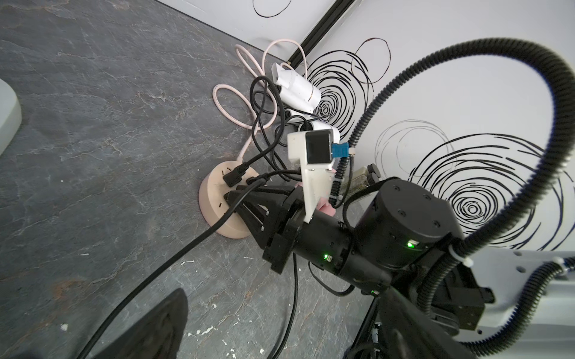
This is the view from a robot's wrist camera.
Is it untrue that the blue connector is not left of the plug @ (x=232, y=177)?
no
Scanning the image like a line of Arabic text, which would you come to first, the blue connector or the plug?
the blue connector
